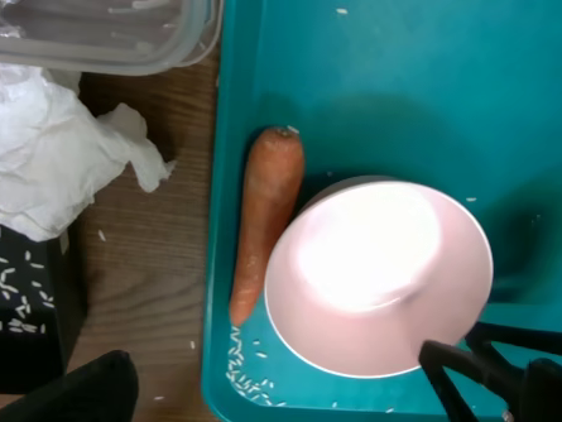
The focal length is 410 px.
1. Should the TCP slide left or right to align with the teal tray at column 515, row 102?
right
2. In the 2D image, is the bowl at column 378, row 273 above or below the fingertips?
above
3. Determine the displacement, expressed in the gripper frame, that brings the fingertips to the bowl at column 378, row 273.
0.030 metres to the right / 0.066 metres down / 0.148 metres forward
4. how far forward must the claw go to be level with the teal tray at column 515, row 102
0.162 metres
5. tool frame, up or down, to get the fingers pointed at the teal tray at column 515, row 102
up
